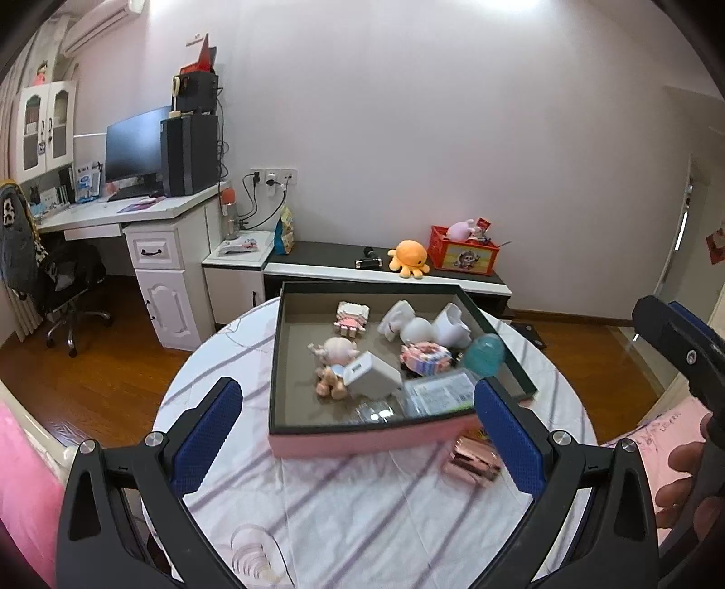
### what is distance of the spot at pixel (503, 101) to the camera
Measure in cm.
104.7 centimetres

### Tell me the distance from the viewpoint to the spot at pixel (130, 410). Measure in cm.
85.7 centimetres

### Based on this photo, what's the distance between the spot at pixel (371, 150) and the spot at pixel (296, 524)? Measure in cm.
140.7 centimetres

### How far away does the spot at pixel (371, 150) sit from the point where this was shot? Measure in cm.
123.6 centimetres

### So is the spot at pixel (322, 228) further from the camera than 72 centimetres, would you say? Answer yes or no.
yes

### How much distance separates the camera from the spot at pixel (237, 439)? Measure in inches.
9.3 inches

